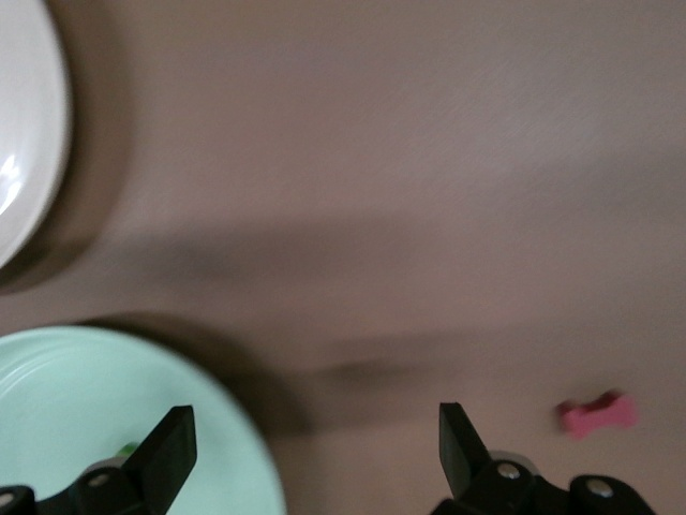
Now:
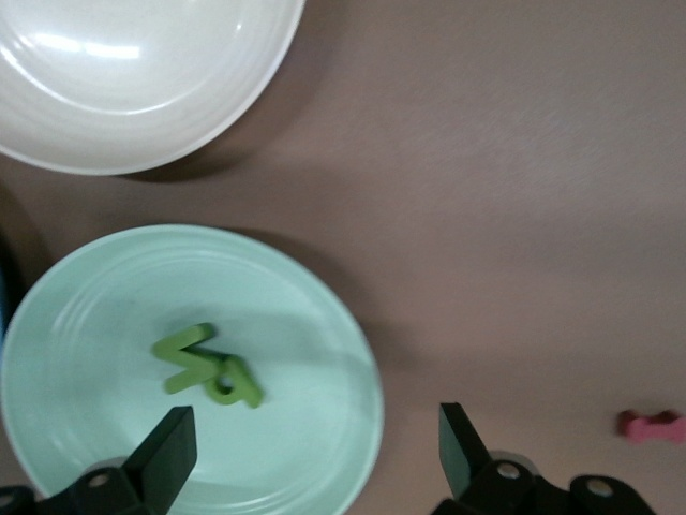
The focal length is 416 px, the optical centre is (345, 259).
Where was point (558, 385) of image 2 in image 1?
[478, 393]
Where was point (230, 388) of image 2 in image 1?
hidden
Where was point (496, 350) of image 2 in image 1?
[398, 371]
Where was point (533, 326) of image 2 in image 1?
[428, 337]
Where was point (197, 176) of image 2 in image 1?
[49, 271]
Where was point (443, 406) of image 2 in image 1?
on the gripper
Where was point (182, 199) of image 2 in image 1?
[41, 296]
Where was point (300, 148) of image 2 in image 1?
[137, 219]
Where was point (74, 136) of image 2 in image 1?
out of view
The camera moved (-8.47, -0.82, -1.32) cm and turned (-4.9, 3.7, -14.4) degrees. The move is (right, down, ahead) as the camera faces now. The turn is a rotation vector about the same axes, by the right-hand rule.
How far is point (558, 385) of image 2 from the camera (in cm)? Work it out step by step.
Match in image 1: (478, 393)
Lens distortion: small
Without the rotation = (478, 393) rotated by (4.9, -3.7, 14.4) degrees = (415, 377)
Shift in x = 415 - 558 = -143 px
Pixels from centre = 415 - 345 = 70 px
Depth = (focal length · move right - pixels from centre · move ahead) / shift = (416 · (-8.47) - 70 · (-1.32)) / (-143) = (-3523.52 - (-92.4)) / (-143) = -3431.12 / (-143) = 24.0 cm
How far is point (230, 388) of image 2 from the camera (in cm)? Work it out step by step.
Match in image 1: hidden, so can't triangulate
Estimated depth ≈ 23.1 cm
